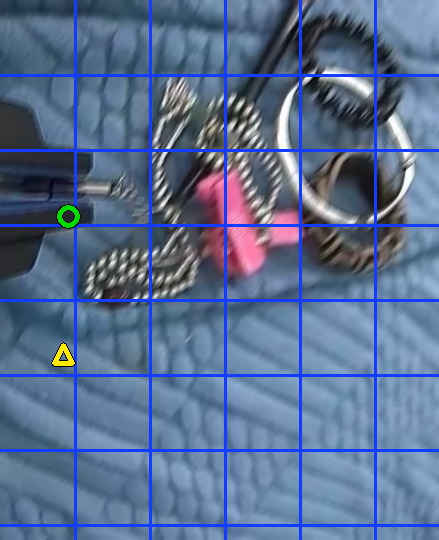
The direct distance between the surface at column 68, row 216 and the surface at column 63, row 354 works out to 6.2 centimetres.
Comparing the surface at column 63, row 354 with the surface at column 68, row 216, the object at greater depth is the surface at column 63, row 354.
